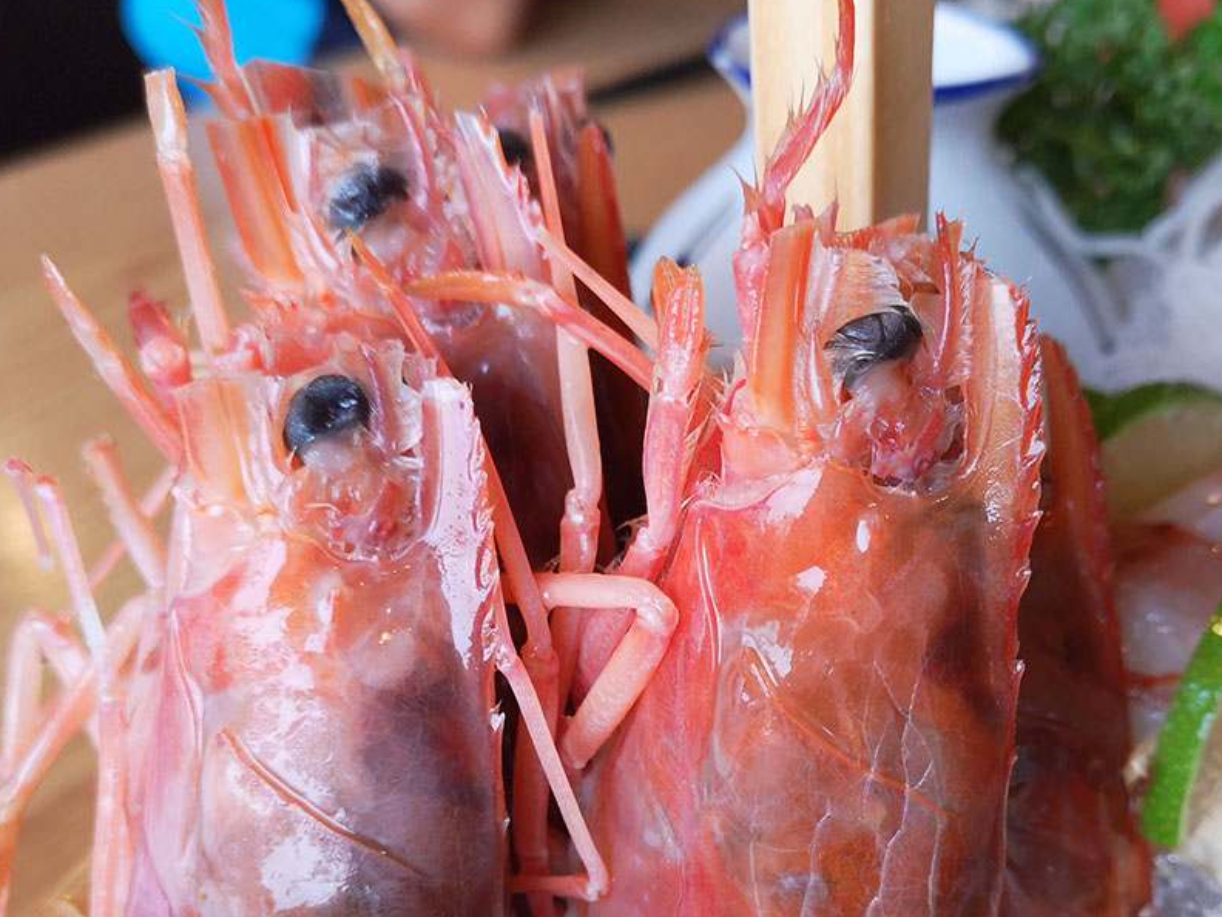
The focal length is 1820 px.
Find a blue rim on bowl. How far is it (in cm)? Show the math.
Pixel: (954, 56)
Edges: (704, 51), (1036, 56)
Apparent span = √((1036 − 704)² + (56 − 51)²) = 332 px
Physical span ≈ 4.9 cm
Depth = focal length × physical span / apparent span = 1820 × 4.9 / 332 = 26.9 cm
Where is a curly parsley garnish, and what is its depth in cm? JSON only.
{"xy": [1148, 84], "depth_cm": 31.7}
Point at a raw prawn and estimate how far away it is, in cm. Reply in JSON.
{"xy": [813, 697], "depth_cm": 15.2}
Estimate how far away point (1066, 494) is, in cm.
17.9
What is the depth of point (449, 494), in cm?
14.8
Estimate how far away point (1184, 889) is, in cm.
20.1
